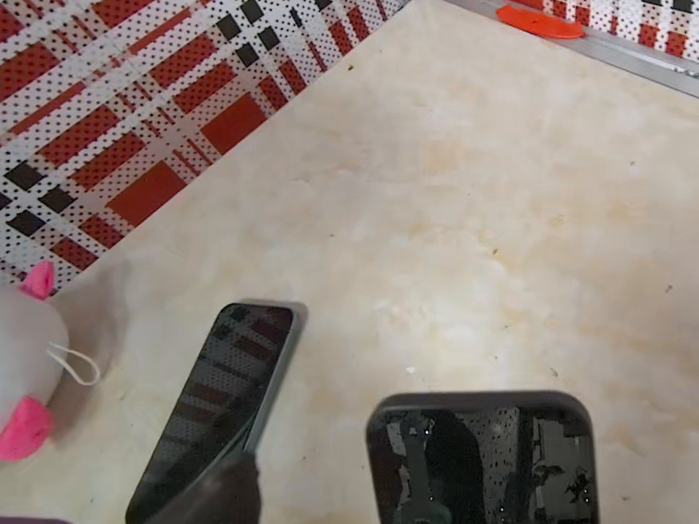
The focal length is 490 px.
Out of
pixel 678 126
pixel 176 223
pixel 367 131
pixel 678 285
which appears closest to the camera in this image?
pixel 678 285

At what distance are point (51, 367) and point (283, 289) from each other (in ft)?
0.55

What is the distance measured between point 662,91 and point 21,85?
56.3 centimetres

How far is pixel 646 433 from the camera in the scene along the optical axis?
0.26 meters

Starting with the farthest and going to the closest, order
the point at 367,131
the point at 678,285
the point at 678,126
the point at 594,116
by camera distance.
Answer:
the point at 367,131 → the point at 594,116 → the point at 678,126 → the point at 678,285

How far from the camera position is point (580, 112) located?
39.4 cm

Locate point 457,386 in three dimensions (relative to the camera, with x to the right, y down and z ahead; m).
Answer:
(0.074, 0.078, 0.333)

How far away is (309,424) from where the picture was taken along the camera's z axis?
0.37 m

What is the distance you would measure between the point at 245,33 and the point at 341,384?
0.40 m

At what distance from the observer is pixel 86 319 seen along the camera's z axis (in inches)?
20.47

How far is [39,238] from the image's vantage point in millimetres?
597

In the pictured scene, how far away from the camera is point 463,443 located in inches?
5.99

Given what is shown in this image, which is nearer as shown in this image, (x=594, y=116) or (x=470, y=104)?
(x=594, y=116)

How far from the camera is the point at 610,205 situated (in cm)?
34.0

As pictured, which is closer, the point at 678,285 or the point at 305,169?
the point at 678,285

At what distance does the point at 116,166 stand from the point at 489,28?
1.361 ft

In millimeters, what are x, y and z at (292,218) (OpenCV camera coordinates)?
(-45, -39, 478)

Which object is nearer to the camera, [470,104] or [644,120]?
[644,120]

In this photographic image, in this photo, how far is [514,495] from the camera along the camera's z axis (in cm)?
15.0

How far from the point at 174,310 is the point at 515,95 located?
34.9 cm

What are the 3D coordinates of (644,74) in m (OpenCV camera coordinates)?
(0.277, -0.168, 0.400)

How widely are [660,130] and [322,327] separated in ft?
1.02

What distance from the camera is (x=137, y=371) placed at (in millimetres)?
463
